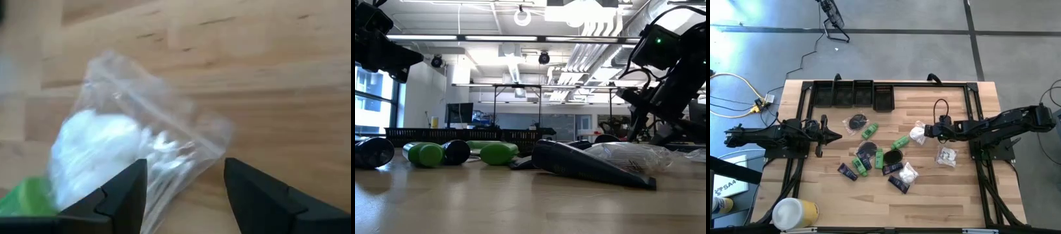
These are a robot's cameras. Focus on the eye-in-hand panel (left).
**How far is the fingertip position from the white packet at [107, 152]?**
5.7 centimetres

